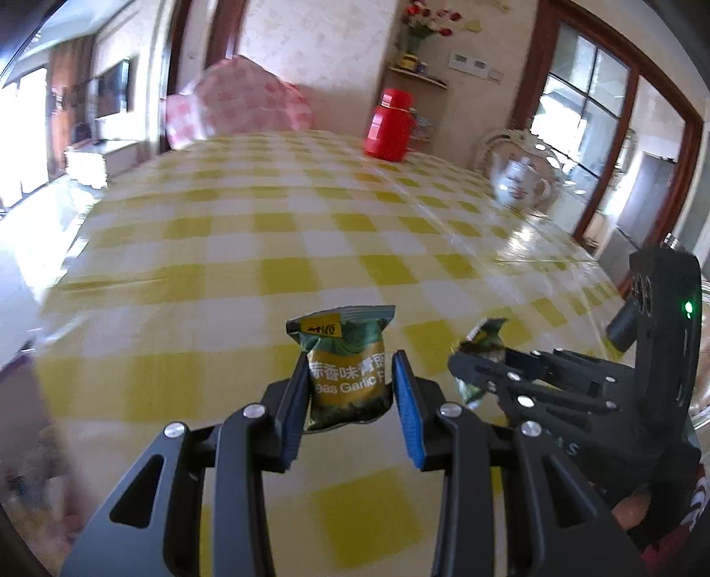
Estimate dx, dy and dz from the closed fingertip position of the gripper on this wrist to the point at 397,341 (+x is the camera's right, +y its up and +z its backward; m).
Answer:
(0.038, -0.008, -0.101)

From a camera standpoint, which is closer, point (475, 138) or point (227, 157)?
point (227, 157)

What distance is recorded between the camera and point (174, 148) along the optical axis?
0.916 m

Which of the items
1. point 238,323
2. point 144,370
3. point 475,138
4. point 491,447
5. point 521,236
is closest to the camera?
point 491,447

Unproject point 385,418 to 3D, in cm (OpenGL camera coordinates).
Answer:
(2.2, -8.7, -17.4)

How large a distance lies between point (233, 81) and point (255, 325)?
131.5 centimetres

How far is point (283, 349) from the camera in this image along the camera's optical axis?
0.200 metres

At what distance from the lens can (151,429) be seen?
123mm

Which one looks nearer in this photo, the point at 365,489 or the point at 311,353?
the point at 311,353

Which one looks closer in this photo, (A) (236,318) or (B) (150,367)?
(B) (150,367)

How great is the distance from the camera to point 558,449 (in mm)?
52

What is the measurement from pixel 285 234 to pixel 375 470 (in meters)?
0.275

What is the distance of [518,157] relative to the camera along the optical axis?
3.985 ft

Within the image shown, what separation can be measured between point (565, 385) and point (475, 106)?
5.482ft

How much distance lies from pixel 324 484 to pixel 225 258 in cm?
23.3

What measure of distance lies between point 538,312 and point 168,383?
1.379 feet

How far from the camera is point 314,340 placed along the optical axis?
0.116 m

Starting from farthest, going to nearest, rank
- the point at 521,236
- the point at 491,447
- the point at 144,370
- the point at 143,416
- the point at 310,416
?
the point at 521,236
the point at 144,370
the point at 143,416
the point at 310,416
the point at 491,447

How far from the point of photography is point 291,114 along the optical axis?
3.961ft

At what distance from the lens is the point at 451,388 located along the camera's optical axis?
0.203 m

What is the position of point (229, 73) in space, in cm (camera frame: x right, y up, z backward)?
(-58.5, 102.3, -87.2)

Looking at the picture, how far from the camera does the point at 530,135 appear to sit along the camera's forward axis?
44.70 inches

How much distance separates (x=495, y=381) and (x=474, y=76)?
5.703 ft

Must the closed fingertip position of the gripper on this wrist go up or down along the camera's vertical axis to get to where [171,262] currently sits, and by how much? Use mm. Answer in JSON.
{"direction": "up", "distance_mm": 67}

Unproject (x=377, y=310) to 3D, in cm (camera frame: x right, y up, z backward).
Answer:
(1.1, -0.9, -13.0)

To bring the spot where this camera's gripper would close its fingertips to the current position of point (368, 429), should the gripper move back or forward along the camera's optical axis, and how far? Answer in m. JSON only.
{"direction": "forward", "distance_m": 0.035}

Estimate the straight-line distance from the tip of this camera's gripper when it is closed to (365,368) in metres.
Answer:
0.022
